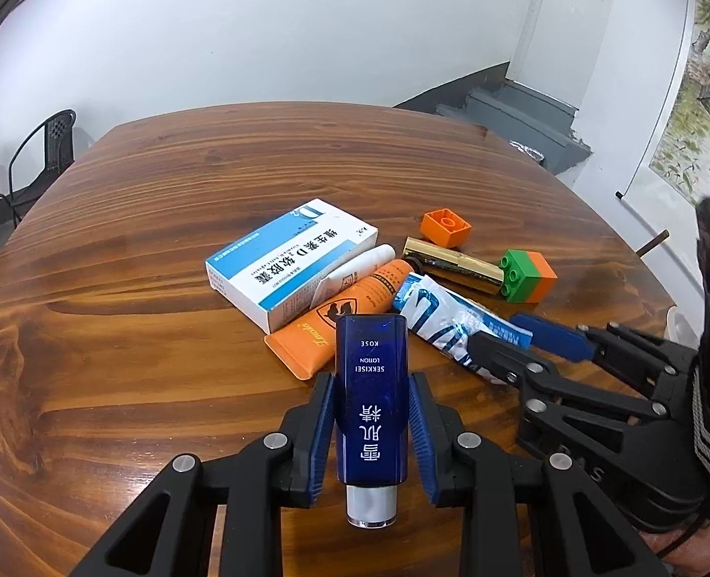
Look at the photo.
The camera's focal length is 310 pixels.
### How far is point (585,282) from me, looking through this camera?
(A) 17.5 inches
(B) 10.5 inches
(B) 10.5 inches

### Tell me the distance between the camera and point (500,471).
(A) 3.9 inches
(B) 2.3 inches
(B) 2.3 inches

### Estimate the camera's range to point (196,377).
(A) 5.8 inches
(B) 3.3 inches
(A) 5.8 inches

